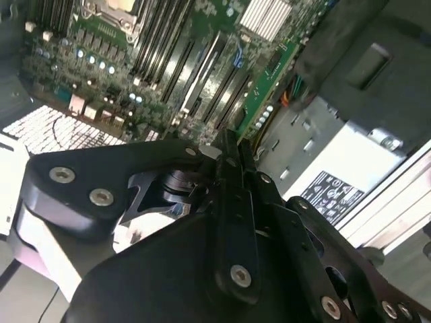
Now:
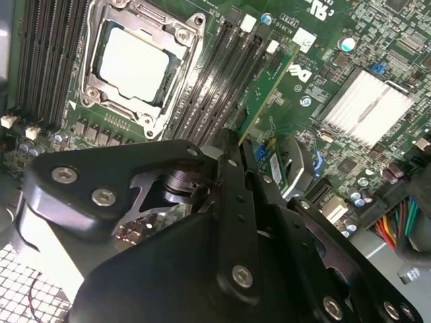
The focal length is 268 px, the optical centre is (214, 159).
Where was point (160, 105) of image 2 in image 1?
[136, 15]
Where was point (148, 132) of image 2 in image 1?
[129, 38]
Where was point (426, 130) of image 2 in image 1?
[306, 32]
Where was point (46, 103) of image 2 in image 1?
[57, 14]
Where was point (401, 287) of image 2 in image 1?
[290, 129]
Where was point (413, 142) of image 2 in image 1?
[300, 41]
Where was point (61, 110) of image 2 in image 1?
[67, 20]
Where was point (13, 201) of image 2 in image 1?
[31, 91]
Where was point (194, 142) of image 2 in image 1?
[160, 44]
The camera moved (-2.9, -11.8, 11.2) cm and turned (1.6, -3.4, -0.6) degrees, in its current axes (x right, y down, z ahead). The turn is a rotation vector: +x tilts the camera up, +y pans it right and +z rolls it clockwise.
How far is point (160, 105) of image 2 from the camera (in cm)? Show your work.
Same point in image 1: (136, 15)
Lens distortion: small
Corrected for the turn = (136, 15) rotated by (-1.6, 3.4, 0.6) degrees = (155, 26)
Parallax in y = 26 − 105 = -79 px
Pixels from centre = 26 − 159 = -133 px
Depth = (focal length × move down − pixels from centre × move ahead) / parallax = (268 × (-11.8) − (-133) × 11.2) / (-79) = (-3162.4 − (-1489.6)) / (-79) = -1672.8 / (-79) = 21.2 cm
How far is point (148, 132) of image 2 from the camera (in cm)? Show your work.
Same point in image 1: (129, 38)
Lens distortion: small
Corrected for the turn = (129, 38) rotated by (-1.6, 3.4, 0.6) degrees = (148, 48)
Parallax in y = 48 − 132 = -84 px
Pixels from centre = 48 − 159 = -111 px
Depth = (focal length × move down − pixels from centre × move ahead) / parallax = (268 × (-11.8) − (-111) × 11.2) / (-84) = (-3162.4 − (-1243.2)) / (-84) = -1919.2 / (-84) = 22.8 cm
